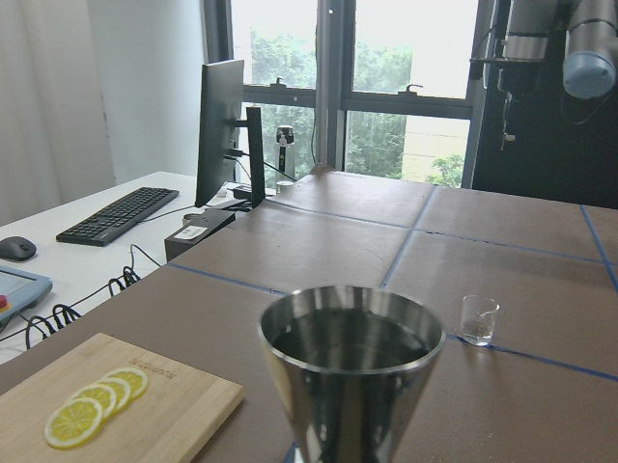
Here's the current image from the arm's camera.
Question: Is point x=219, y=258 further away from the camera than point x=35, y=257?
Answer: Nope

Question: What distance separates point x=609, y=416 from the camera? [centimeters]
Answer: ~57.2 centimeters

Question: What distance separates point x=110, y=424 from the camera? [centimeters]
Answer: ~48.6 centimeters

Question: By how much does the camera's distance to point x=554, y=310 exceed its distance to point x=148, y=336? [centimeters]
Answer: ~14.2 centimeters

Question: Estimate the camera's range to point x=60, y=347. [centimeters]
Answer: ~64.3 centimeters

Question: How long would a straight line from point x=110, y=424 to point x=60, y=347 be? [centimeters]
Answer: ~21.7 centimeters

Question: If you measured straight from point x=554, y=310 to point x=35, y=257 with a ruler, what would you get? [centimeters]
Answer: ~117.8 centimeters

